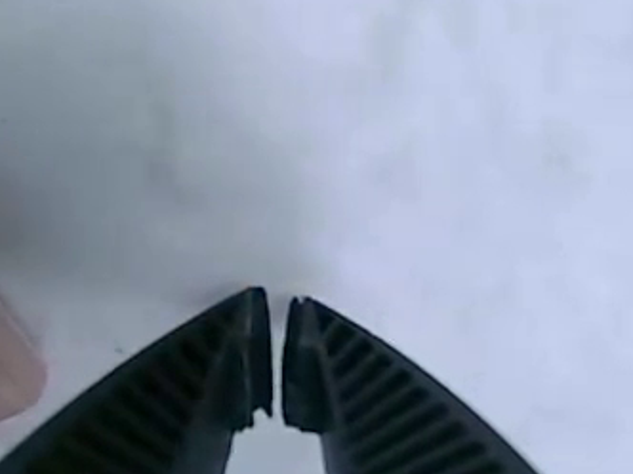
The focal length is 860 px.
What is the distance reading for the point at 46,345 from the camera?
0.13 meters

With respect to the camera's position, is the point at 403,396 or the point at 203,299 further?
the point at 203,299

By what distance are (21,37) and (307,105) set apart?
1.43 inches

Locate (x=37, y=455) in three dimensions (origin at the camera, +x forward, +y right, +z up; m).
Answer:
(0.094, -0.030, -0.024)

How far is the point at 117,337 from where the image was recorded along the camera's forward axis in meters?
0.13

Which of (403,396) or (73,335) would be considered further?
(73,335)

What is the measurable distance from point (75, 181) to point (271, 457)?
5.5 centimetres

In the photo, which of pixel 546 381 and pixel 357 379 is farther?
pixel 546 381

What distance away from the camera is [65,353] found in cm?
13.0

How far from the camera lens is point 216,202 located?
11.6 centimetres

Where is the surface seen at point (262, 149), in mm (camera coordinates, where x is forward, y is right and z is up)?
(112, -7, 11)

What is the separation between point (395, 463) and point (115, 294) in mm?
52

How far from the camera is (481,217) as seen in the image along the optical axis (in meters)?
0.12

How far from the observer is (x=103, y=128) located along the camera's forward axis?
0.11 metres

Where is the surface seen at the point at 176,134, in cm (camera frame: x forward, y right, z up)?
(11.1, -1.8, 1.3)

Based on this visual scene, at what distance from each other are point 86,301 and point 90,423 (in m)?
0.03

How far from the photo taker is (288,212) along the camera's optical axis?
0.384ft

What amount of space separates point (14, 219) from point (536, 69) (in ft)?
0.24

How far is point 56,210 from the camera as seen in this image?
119 mm

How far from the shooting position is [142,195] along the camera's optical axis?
11.6cm

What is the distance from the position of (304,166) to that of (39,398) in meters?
0.06
